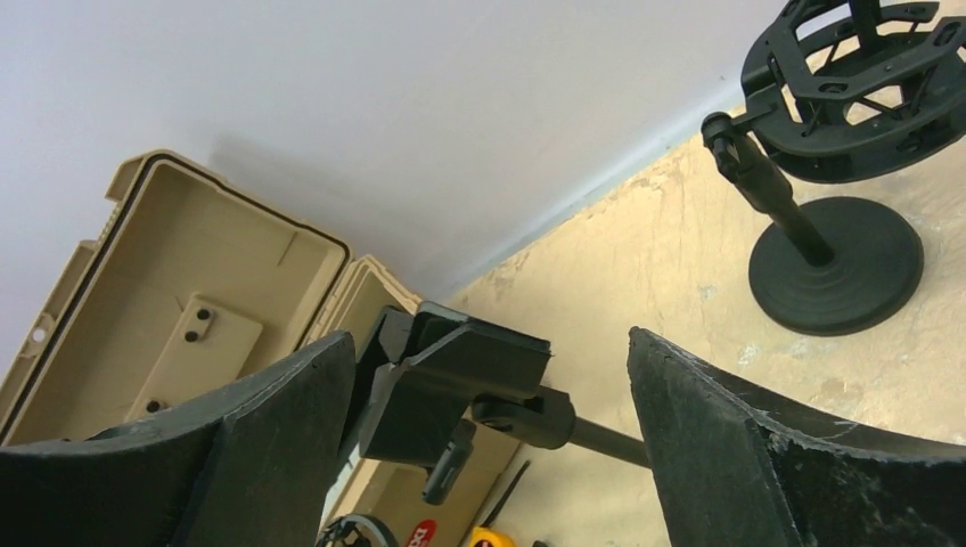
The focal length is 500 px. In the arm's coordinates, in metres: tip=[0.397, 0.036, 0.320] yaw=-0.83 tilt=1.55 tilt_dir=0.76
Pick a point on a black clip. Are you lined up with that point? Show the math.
Black clip: pixel (457, 382)
Spot straight below the gripper: (839, 546)
Error right in the image ≈ -0.016 m
Error up in the image ≈ 0.002 m
Image right, in the arm's axes = (cos(yaw), sin(yaw)) = (cos(-0.83), sin(-0.83)) = (0.675, -0.738)
Image up, in the arm's axes = (-sin(yaw), cos(yaw)) = (0.738, 0.675)
Move = error right · image right + error up · image up = -0.016 · (0.675, -0.738) + 0.002 · (0.738, 0.675) = (-0.009, 0.013) m
New position = tip + move = (0.397, 0.036) + (-0.009, 0.013) = (0.388, 0.049) m
Distance to move = √((-0.009)² + 0.013²) = 0.016 m
Lined up (within 0.02 m)? 0.016 < 0.02, so yes
